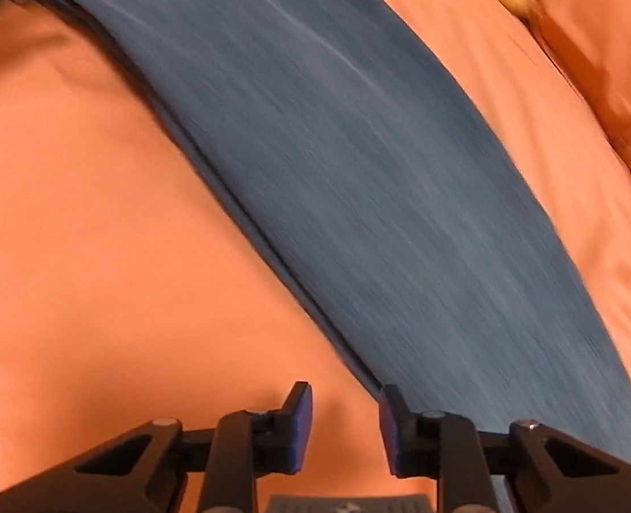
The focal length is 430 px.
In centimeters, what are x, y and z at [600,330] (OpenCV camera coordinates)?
(26.5, 6.5, 32.7)

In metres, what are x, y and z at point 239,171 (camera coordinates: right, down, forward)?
(-0.045, -0.050, 0.241)

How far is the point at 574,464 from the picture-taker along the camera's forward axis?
65 mm

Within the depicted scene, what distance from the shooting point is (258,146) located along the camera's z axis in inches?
9.94

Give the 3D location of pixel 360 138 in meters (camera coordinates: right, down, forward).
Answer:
(0.031, -0.084, 0.290)

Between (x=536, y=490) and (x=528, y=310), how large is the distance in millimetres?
270

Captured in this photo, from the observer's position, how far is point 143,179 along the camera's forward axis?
22.7 cm

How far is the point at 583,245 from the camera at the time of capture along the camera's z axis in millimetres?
383

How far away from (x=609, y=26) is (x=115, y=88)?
0.714 metres

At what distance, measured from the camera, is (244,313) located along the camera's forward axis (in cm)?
22.2

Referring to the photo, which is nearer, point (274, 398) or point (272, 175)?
point (274, 398)

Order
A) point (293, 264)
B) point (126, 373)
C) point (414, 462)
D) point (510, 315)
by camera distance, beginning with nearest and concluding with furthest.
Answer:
point (414, 462)
point (126, 373)
point (293, 264)
point (510, 315)

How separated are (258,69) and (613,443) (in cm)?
42.5

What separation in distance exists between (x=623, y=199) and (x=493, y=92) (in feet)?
0.883

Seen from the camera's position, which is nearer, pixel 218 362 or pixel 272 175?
pixel 218 362

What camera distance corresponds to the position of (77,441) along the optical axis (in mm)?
161

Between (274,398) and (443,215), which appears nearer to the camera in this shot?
(274,398)

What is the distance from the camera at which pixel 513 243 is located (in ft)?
1.046

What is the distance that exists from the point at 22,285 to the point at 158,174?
0.326 feet

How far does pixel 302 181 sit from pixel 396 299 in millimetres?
92

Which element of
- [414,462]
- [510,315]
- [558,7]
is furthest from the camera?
[558,7]

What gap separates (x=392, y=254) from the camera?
26.4 cm

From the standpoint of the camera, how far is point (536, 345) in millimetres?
288
